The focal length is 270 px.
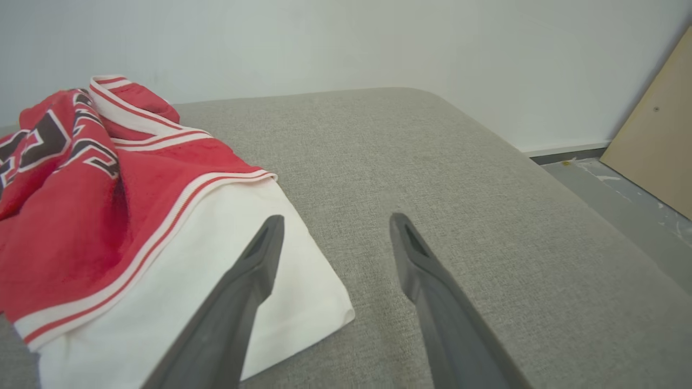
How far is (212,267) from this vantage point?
0.146 meters

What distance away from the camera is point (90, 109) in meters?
0.185

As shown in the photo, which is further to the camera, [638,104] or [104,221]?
[638,104]

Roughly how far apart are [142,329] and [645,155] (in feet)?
4.352

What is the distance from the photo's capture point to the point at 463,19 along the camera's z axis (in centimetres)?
52.6

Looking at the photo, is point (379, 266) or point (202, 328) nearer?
point (202, 328)

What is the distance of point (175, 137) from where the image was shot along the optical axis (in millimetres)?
213

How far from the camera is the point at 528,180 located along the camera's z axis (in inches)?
9.70

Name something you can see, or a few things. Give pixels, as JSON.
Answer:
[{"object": "white sleeve", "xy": [212, 279]}, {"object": "tan board", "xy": [654, 135]}]

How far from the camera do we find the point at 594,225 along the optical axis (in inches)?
8.26

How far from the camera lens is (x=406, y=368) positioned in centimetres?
13.0

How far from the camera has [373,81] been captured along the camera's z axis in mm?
567

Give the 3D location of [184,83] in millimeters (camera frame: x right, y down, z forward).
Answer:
(-310, -250, 484)

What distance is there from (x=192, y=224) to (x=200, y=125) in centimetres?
18.1

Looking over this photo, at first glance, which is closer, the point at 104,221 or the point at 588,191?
the point at 104,221

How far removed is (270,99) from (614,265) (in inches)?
15.62

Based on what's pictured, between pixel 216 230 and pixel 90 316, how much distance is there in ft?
0.234

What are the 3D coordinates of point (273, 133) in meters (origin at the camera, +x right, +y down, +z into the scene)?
(-0.079, -0.086, 0.272)
